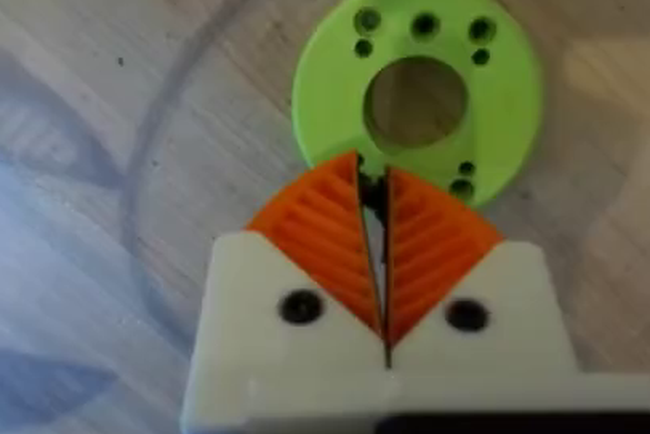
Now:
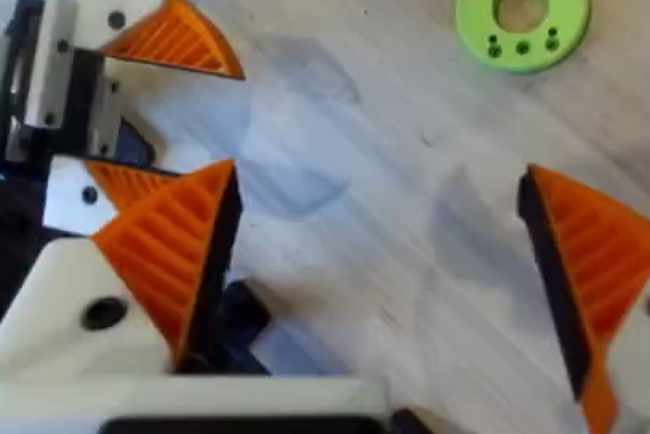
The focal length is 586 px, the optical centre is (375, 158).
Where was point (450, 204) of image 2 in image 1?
hidden
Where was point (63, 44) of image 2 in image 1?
out of view
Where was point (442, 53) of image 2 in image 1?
[275, 154]
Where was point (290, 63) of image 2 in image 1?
out of view
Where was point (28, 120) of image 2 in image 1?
out of view
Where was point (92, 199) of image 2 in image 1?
out of view
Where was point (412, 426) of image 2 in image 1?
out of view
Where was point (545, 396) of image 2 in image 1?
out of view
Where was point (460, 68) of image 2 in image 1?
hidden
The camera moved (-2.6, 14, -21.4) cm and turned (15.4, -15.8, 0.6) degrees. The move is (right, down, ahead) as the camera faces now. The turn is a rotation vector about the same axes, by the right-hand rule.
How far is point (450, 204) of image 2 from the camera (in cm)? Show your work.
Same point in image 1: hidden, so can't triangulate
Estimated depth ≈ 44.2 cm
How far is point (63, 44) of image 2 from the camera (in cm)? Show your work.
Same point in image 1: out of view, so can't triangulate
Estimated depth ≈ 32.1 cm
